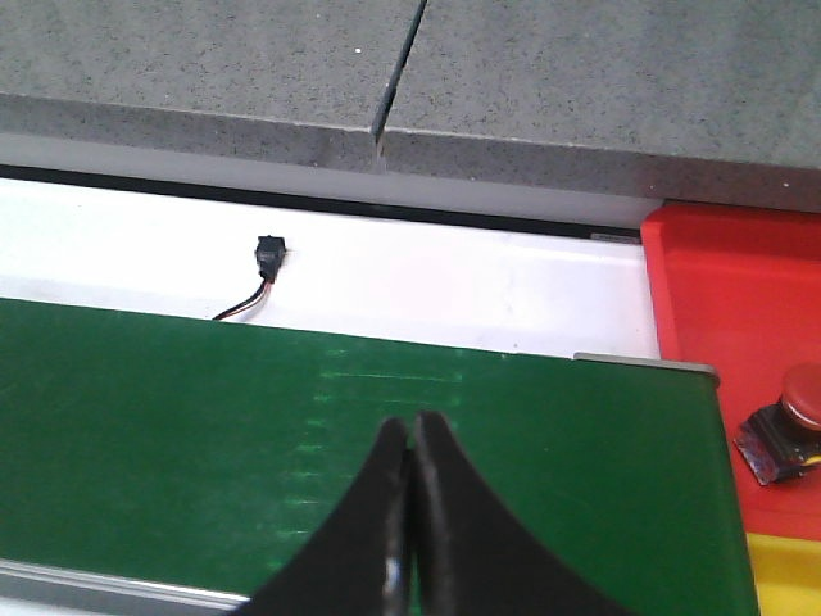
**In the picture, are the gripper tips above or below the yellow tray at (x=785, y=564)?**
above

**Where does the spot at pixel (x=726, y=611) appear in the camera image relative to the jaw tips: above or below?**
below

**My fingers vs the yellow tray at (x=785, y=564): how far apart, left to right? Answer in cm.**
right 19.5 centimetres

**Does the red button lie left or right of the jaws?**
right

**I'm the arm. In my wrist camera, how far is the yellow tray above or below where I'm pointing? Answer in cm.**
down 18.0 centimetres

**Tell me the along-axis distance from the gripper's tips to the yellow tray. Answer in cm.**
16.7 centimetres

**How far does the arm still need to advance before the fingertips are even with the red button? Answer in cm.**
20.8 centimetres

